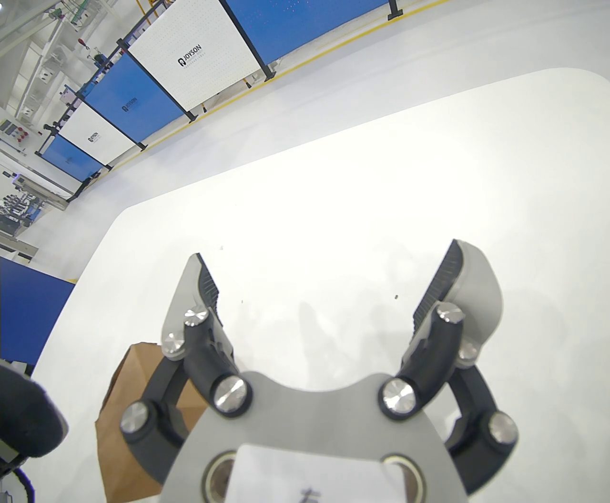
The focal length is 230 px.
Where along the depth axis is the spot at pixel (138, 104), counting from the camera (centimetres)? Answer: about 338.7 cm
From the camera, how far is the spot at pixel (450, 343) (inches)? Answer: about 2.8 in
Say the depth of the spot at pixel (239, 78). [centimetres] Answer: about 300.0 cm
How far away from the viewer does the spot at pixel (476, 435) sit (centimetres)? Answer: about 6.3 cm
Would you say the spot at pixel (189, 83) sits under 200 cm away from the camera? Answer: no
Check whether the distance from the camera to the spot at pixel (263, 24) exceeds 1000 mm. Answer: yes
